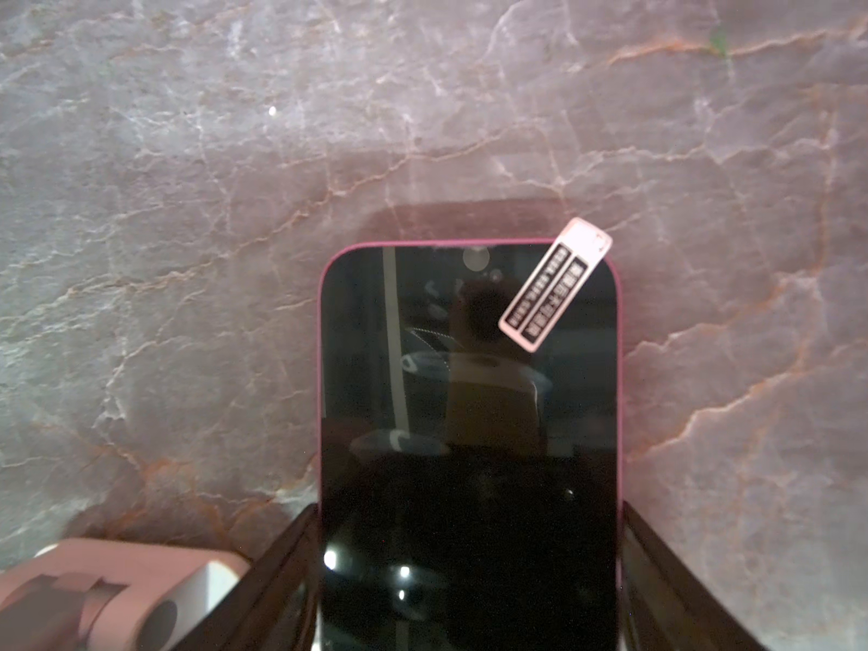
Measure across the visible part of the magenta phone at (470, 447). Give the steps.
Physical size ~ 6.8 cm
Edge pixels: (319, 448), (618, 447)
Size in pixels = sqrt((618 - 319)**2 + (448 - 447)**2) = 299 px
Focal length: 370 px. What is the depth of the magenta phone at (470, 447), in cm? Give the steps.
Distance = focal length * physical size / size in pixels = 370 * 6.8 / 299 = 8.4 cm
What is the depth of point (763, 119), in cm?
10.1
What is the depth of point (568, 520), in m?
0.082
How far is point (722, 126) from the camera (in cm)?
10.2
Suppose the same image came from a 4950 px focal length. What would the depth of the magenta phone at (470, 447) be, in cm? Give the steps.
Distance = focal length * physical size / size in pixels = 4950 * 6.8 / 299 = 112.6 cm
